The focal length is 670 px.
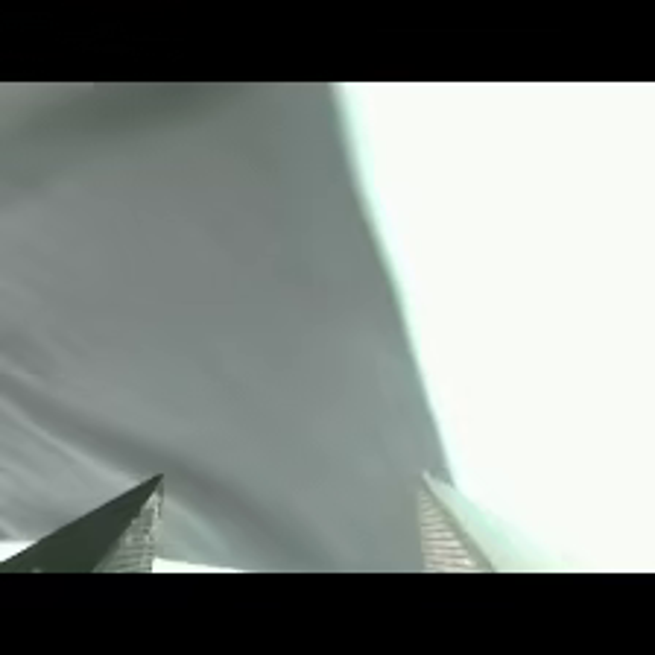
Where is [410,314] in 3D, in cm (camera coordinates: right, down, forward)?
(3.9, -1.5, 20.8)

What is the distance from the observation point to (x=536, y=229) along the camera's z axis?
0.569 ft

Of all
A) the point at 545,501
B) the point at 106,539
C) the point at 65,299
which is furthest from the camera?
the point at 65,299

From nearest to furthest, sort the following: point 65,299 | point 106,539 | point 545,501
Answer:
point 106,539 → point 545,501 → point 65,299

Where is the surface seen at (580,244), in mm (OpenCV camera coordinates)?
(75, -30, 169)

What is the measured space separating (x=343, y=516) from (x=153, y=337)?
0.110 m

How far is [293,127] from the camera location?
19.6 centimetres

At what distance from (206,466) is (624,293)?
0.203 m

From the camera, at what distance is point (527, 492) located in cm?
22.2

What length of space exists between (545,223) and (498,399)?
0.059 meters

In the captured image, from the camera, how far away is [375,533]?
0.910 ft

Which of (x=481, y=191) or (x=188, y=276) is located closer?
(x=481, y=191)

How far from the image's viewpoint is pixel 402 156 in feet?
0.596

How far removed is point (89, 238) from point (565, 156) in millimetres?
185

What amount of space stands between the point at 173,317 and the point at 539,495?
0.494 ft

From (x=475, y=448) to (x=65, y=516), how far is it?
277 mm

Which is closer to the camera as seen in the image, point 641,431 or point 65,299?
point 641,431

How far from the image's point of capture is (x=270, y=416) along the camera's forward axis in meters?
0.271

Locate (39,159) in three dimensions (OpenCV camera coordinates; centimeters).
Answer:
(-9.7, -8.1, 26.6)

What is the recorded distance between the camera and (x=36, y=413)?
14.52 inches

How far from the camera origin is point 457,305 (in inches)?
7.78

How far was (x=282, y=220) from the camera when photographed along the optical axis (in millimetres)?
215

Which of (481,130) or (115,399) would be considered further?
(115,399)
